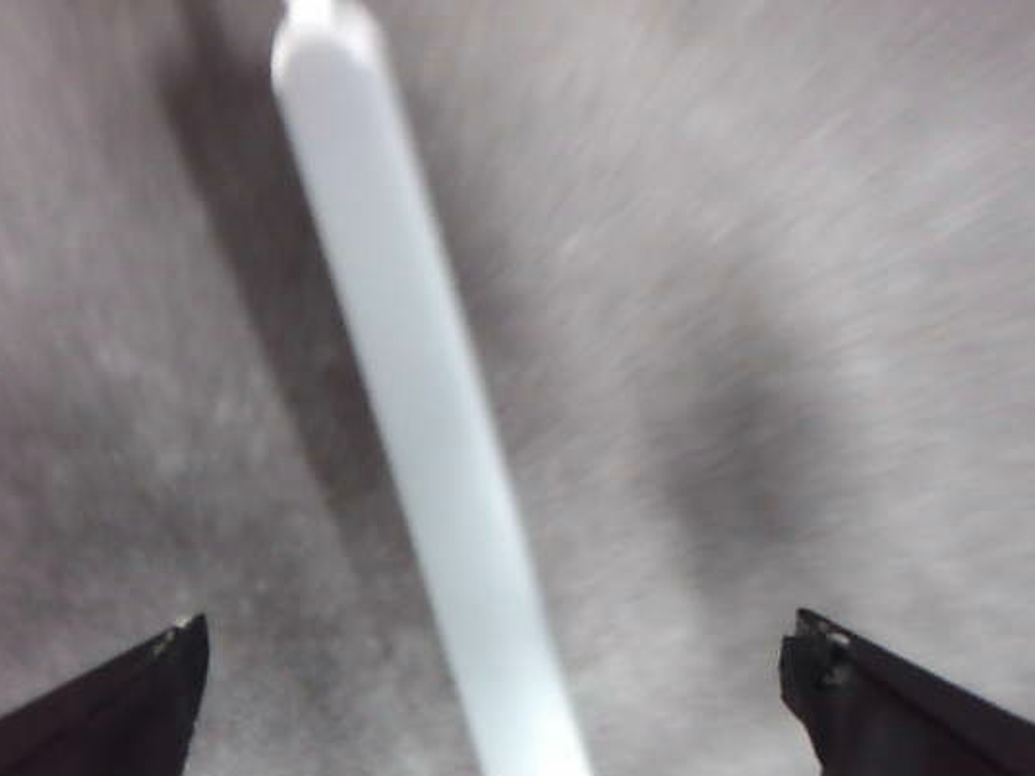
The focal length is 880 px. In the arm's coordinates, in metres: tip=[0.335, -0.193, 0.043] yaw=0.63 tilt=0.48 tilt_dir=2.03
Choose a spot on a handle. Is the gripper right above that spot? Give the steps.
Handle: pixel (438, 484)
Going straight down, the gripper lands at: (485, 628)
Offset right in the picture ≈ -0.009 m
Offset up in the picture ≈ 0.026 m
Picture right, in the arm's axes = (cos(yaw), sin(yaw)) = (cos(0.63), sin(0.63)) = (0.808, 0.589)
Picture up, in the arm's axes = (-sin(yaw), cos(yaw)) = (-0.589, 0.808)
Move = offset right × picture right + offset up × picture up = -0.009 × (0.808, 0.589) + 0.026 × (-0.589, 0.808) = (-0.023, 0.016) m
Target = tip + move = (0.335, -0.193) + (-0.023, 0.016) = (0.312, -0.177) m
Length of the move = √((-0.023)² + 0.016²) = 0.028 m
Lined up (within 0.02 m)? 0.028 ≥ 0.02, so no
